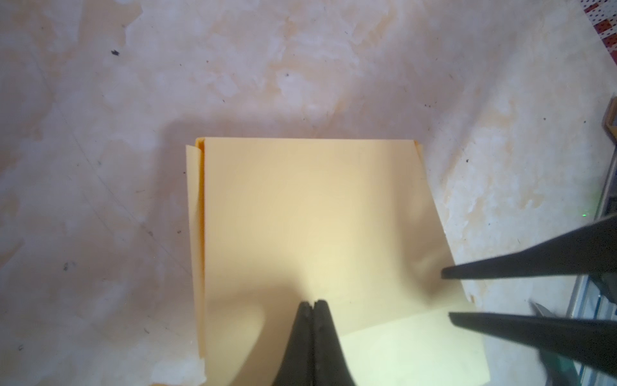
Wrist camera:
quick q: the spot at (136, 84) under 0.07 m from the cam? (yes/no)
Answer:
no
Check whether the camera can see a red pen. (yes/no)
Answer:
no
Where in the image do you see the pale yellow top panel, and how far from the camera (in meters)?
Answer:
(300, 217), 0.12 m
